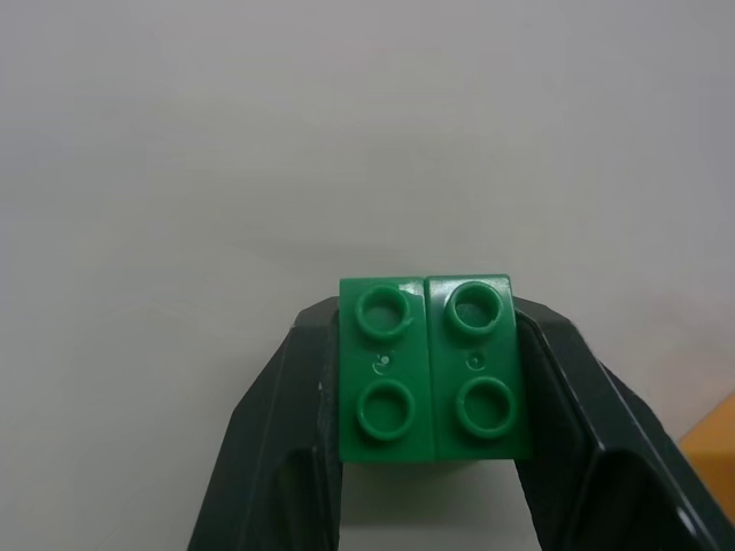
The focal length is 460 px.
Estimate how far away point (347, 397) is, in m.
0.08
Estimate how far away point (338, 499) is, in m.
0.07
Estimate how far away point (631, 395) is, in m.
0.06
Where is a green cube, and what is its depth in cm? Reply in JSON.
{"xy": [386, 421], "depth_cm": 7.8}
